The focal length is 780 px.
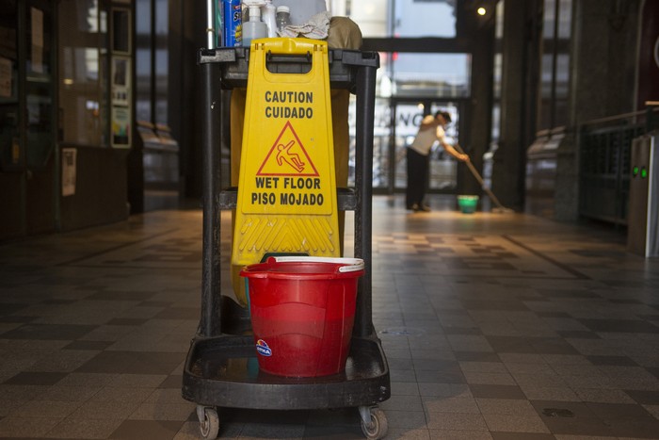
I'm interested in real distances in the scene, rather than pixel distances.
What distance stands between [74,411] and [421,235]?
24.3 ft

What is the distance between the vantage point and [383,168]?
72.4ft

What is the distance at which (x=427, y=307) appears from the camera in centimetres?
525

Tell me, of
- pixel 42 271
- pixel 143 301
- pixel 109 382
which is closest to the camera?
pixel 109 382

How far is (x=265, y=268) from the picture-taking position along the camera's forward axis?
9.28 feet

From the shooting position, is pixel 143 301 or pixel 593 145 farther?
pixel 593 145

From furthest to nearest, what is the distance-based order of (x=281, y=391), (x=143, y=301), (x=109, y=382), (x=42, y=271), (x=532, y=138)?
(x=532, y=138), (x=42, y=271), (x=143, y=301), (x=109, y=382), (x=281, y=391)

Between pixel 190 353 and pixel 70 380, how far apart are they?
81 cm

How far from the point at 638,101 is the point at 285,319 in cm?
896

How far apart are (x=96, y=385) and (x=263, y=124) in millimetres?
1372

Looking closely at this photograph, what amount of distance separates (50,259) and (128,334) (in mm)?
3224

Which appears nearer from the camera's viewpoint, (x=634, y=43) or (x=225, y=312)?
(x=225, y=312)

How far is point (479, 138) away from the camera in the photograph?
21469 mm

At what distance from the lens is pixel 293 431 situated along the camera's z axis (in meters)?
2.86

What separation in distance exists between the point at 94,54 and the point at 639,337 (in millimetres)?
8110

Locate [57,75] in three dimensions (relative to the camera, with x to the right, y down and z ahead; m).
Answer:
(-3.18, -1.69, 9.16)

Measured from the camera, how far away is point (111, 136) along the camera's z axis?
10812 millimetres

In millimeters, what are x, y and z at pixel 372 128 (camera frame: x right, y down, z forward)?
(171, -365, 3123)

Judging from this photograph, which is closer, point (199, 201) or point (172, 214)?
point (172, 214)

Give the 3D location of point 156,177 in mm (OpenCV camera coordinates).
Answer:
(-3240, -794, 14648)

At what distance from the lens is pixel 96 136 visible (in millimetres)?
10570

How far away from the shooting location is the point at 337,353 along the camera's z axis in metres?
2.82

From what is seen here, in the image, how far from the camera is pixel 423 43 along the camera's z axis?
21609mm
